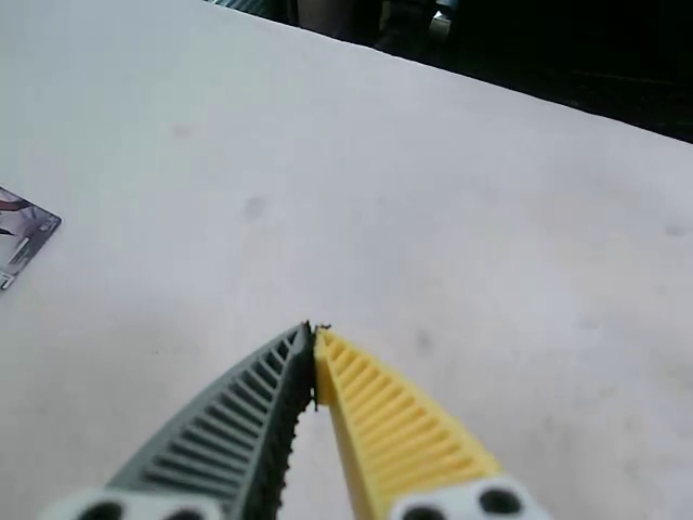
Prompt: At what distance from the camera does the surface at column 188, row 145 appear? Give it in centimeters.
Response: approx. 32.9 centimeters

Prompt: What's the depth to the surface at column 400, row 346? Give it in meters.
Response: approx. 0.262 meters

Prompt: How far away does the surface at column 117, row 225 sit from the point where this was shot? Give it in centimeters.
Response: approx. 28.5 centimeters

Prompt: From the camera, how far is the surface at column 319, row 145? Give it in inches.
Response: approx. 13.5 inches

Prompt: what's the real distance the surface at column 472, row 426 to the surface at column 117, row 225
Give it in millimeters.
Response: approx. 224 millimeters

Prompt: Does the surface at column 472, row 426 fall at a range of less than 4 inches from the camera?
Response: no

